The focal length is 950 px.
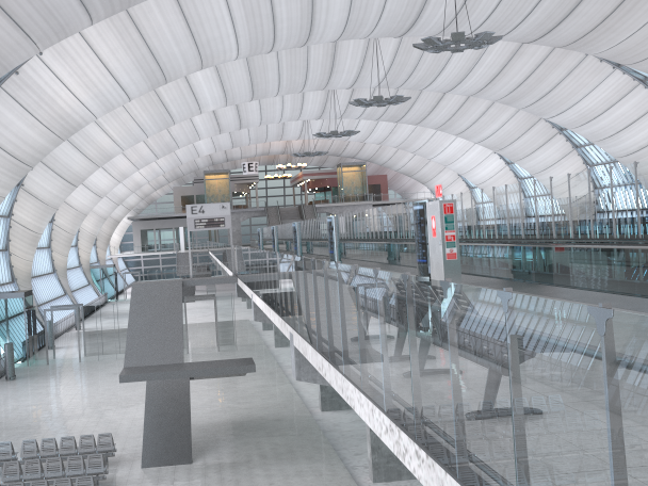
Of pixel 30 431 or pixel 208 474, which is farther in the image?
pixel 30 431

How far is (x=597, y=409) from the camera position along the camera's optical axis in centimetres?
319

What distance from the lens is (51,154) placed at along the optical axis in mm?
61798

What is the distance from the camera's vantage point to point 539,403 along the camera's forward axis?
373 centimetres

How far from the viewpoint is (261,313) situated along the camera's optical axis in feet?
77.7

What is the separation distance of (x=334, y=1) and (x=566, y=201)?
29062mm

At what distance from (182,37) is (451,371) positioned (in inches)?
1664

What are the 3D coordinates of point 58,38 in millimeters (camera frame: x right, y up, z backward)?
(-8988, 6899, -31559)

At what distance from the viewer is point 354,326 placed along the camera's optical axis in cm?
810

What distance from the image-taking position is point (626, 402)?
2.97 metres

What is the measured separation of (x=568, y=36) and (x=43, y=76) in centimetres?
2783

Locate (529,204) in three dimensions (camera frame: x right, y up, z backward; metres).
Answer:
(4.64, 0.89, -21.52)

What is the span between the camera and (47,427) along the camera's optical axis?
33479 mm

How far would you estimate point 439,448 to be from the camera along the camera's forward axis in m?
5.39

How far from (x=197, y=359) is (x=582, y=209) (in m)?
34.1

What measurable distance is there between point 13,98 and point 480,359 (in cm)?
4213

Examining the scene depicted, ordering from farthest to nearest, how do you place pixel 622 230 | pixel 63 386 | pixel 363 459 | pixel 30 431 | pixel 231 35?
pixel 231 35
pixel 63 386
pixel 30 431
pixel 363 459
pixel 622 230

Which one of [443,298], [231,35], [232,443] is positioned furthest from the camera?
[231,35]

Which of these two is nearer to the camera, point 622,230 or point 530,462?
point 530,462

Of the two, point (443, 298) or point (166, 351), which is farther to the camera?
point (166, 351)

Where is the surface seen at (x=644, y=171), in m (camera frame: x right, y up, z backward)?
(5.37, 1.21, -15.97)

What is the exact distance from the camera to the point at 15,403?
39.3m

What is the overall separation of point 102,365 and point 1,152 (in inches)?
491
